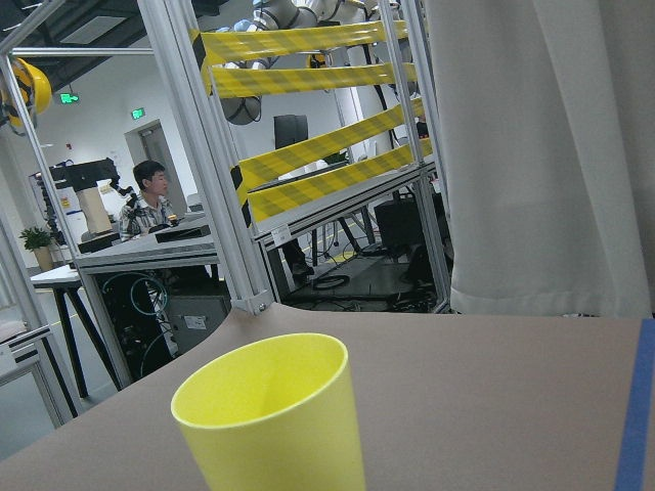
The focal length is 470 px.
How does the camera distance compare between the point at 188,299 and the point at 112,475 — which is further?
the point at 188,299

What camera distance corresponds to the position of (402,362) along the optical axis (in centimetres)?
37.0

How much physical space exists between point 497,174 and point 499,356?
26.73 inches

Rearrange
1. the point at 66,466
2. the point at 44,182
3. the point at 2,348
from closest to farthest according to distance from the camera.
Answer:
the point at 66,466 < the point at 2,348 < the point at 44,182

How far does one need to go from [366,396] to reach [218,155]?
30.7 centimetres

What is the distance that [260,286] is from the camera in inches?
21.63

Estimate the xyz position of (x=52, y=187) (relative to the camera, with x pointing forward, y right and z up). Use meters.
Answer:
(2.131, -1.235, 0.269)

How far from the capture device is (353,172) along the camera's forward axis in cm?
191.7

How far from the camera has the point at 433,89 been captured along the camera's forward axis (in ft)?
3.205

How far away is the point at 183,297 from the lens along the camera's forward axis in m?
2.167

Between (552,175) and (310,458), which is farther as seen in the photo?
(552,175)

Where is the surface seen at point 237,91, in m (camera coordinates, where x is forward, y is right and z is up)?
(1.445, -0.273, 0.475)

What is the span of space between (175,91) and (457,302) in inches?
29.97

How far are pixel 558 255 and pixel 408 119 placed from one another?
1.459 meters

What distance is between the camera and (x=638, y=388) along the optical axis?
0.268 m

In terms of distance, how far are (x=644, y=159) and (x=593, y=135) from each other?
5.36 inches

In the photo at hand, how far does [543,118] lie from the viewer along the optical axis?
0.885 m

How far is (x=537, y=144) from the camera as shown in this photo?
2.953 feet

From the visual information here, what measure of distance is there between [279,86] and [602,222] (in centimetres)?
114.8

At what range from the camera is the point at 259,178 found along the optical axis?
149.0 centimetres

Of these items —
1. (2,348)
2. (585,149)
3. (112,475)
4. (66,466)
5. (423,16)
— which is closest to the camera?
(112,475)

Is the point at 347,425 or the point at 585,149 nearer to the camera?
the point at 347,425

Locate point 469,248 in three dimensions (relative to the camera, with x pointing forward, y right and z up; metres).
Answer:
(0.987, 0.294, -0.001)
